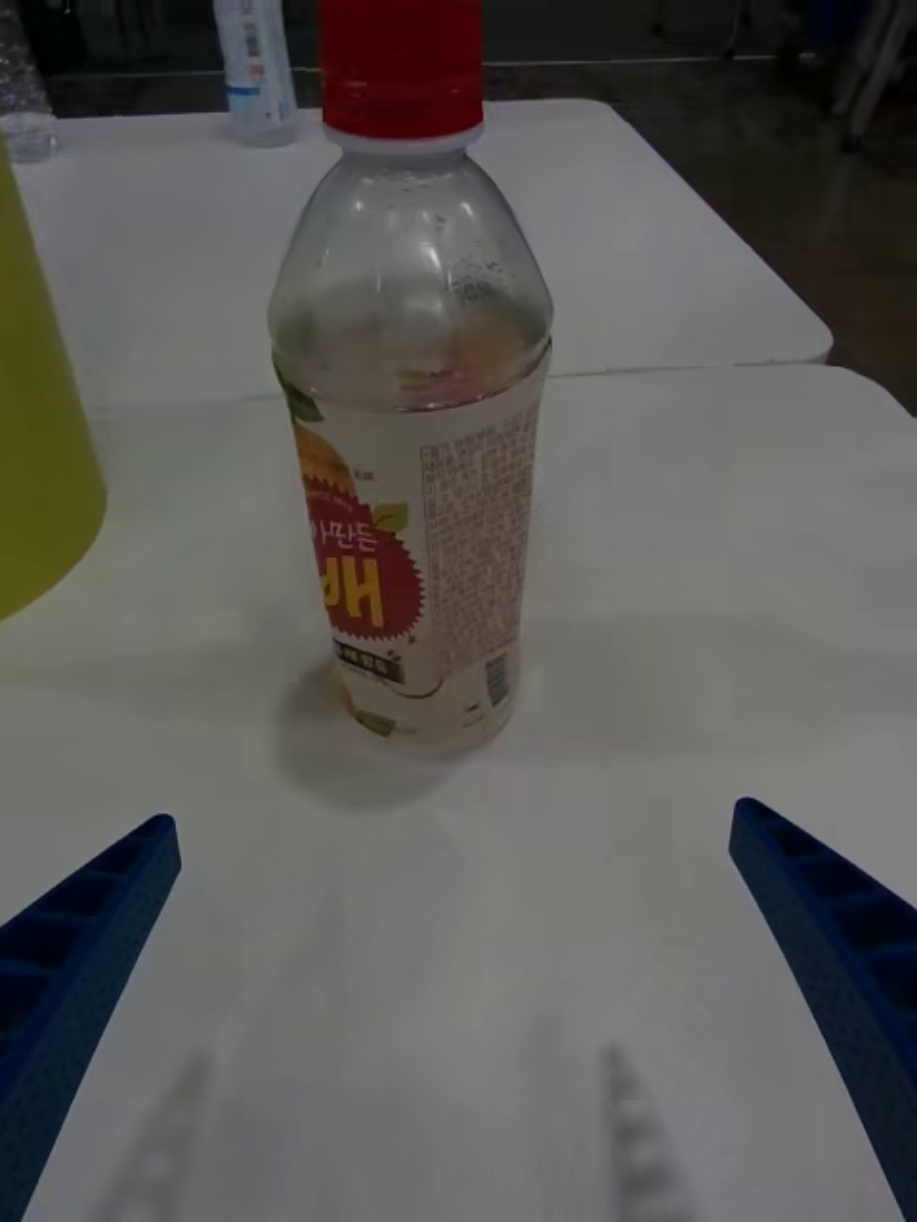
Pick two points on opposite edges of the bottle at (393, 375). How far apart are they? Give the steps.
True span: about 6.1 cm
Endpoints: (277, 375), (545, 375)
Apparent span = 545 - 277 = 268 px
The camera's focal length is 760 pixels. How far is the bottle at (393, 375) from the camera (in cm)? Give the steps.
Depth = focal length * true span / apparent span = 760 * 6.1 / 268 = 17.3 cm
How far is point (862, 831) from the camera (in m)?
0.238
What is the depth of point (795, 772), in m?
0.254
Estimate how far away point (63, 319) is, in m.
0.478
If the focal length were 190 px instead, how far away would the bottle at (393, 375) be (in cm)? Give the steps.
Depth = focal length * true span / apparent span = 190 * 6.1 / 268 = 4.3 cm
